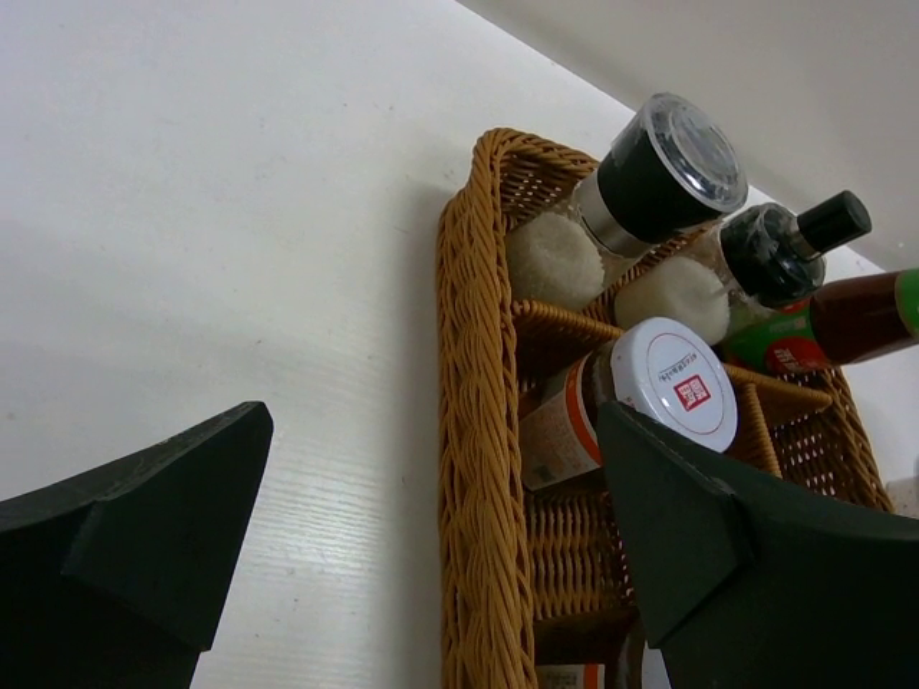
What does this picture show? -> A brown woven basket with compartments holding seasoning containers and jars sits on a white surface, with two dark gripper fingers at the bottom of the view.
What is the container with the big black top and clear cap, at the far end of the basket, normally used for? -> It is normally used for holding seasoning and adding it to food.
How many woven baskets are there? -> There is one woven basket.
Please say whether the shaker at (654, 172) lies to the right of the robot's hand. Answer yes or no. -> yes
